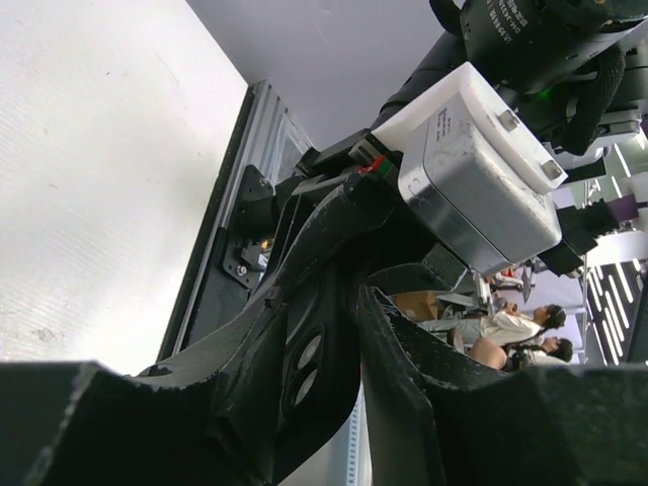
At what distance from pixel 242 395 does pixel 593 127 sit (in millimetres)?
214

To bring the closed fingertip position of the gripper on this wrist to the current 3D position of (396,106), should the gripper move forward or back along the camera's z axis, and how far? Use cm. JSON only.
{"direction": "forward", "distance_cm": 5.1}

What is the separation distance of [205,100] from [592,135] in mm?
513

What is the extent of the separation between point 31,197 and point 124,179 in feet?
0.328

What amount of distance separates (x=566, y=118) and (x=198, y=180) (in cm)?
44.0

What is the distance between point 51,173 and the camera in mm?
354

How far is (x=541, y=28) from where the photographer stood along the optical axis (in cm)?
15.9

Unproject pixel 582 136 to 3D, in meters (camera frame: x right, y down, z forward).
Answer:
(0.131, -0.056, 0.199)

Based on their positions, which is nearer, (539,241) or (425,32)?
(539,241)

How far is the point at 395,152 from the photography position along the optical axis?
0.165 m

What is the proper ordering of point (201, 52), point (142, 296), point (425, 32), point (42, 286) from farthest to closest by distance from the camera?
point (425, 32) → point (201, 52) → point (142, 296) → point (42, 286)

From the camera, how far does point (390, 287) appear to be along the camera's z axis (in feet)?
0.639

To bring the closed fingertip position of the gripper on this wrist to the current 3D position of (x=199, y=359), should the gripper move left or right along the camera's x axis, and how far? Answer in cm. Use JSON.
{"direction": "left", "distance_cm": 2.5}

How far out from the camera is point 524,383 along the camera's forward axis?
37 mm

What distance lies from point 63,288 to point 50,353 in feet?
0.184

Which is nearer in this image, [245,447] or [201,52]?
[245,447]

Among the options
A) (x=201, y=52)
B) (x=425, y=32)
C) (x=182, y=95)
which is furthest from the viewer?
(x=425, y=32)

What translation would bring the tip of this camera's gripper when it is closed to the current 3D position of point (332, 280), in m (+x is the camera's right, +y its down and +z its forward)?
(0.003, -0.003, 0.028)

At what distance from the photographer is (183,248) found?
0.484m

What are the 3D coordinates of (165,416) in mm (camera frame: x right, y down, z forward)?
(-20, 21, 49)

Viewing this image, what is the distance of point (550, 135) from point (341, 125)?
0.650 meters

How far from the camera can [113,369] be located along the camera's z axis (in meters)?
0.370

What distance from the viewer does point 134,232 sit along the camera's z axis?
1.386 feet

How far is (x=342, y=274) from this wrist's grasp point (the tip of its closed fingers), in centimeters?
3.3

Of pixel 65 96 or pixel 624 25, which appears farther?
pixel 65 96

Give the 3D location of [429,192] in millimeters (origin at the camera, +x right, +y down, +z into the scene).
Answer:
(30, -15, 113)

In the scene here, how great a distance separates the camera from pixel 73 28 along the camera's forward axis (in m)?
0.403
